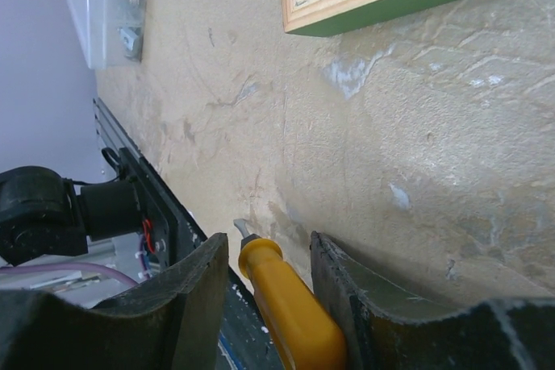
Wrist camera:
Prompt: left or right for the yellow handle
Response: My answer: right.

